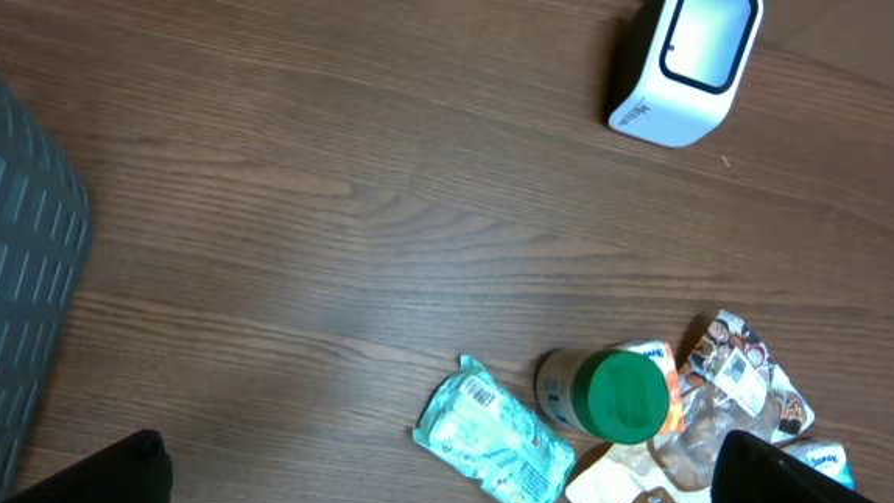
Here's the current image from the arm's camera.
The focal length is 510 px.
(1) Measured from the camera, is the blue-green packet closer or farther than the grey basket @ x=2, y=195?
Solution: Farther
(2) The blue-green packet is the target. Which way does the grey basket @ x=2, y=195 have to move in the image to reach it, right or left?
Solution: Right
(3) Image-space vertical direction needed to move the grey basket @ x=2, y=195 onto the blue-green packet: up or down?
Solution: Down
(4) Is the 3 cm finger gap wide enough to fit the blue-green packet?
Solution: No
